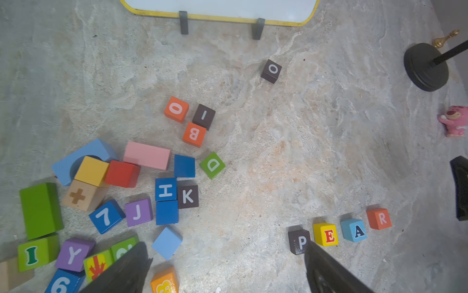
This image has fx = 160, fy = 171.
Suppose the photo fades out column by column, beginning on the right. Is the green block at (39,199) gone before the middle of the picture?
no
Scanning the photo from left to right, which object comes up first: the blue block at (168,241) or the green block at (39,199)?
the green block
